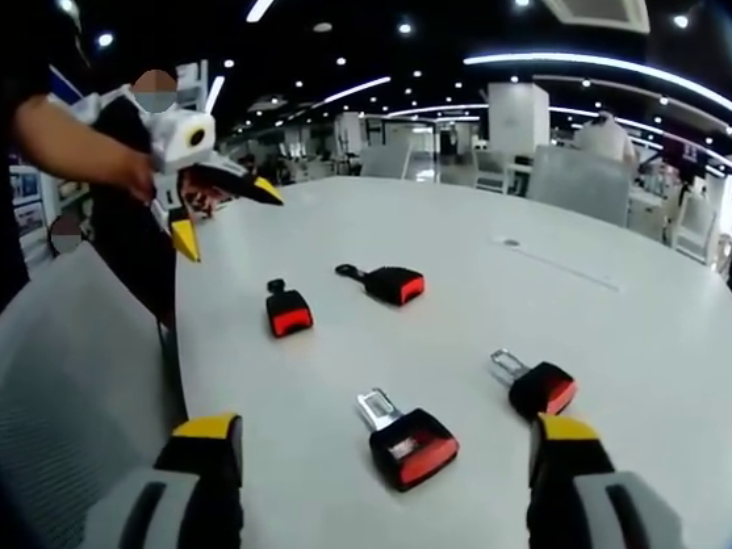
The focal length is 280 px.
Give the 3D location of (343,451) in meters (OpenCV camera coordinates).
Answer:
(-0.017, 0.130, 0.175)

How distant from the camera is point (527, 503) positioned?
0.113m

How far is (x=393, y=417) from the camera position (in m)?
0.199

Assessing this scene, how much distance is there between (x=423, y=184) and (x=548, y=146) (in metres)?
0.636

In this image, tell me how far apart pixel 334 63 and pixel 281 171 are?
2672mm

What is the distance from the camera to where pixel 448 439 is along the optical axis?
152mm

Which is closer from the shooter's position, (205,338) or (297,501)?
(297,501)

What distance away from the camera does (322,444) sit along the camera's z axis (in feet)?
0.594

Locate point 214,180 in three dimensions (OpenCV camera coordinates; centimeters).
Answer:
(-19.0, -12.2, 30.0)

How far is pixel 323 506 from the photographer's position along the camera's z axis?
0.134 meters

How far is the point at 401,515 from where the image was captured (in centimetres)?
12.5

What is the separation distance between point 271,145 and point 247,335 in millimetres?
6736

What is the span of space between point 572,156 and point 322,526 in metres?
1.321

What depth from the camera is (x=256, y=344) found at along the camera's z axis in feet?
0.982

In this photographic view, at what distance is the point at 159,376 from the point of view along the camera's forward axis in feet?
0.812

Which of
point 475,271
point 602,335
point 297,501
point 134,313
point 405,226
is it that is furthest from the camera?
point 405,226

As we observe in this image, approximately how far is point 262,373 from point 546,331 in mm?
322

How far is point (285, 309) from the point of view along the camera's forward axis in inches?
12.06

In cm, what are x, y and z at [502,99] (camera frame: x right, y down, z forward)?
(248.6, -334.0, 395.9)

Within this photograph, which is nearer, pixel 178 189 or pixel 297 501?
pixel 297 501

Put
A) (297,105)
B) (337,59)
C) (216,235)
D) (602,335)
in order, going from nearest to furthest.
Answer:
(602,335) < (216,235) < (337,59) < (297,105)

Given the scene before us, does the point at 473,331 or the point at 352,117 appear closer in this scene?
the point at 473,331

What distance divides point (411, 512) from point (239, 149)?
7034mm
